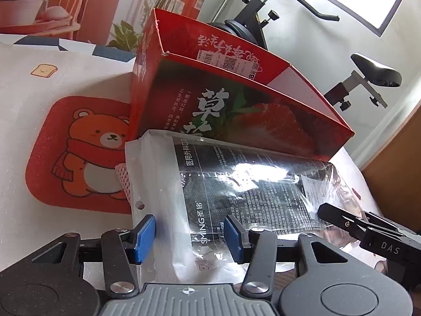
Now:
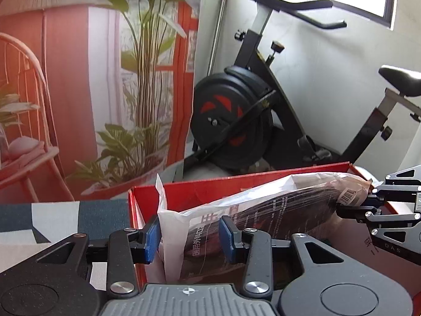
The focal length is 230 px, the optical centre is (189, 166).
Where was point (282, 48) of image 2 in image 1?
[277, 17]
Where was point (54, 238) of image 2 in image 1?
[75, 52]
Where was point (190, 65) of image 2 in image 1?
[199, 4]
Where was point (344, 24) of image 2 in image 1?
[337, 18]
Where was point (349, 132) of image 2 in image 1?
hidden
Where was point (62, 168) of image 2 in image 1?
hidden
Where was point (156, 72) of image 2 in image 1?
out of view
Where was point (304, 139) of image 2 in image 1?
hidden
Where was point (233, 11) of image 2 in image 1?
out of view
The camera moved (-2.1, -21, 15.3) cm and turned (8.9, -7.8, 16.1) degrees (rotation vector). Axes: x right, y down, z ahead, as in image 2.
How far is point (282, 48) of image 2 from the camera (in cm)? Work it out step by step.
In image 1: (277, 17)
Lens distortion: too large to triangulate
Depth by eye ≈ 75.5 cm
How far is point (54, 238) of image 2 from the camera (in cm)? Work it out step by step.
In image 1: (75, 52)
Lens distortion: too large to triangulate
Depth by eye ≈ 28.7 cm
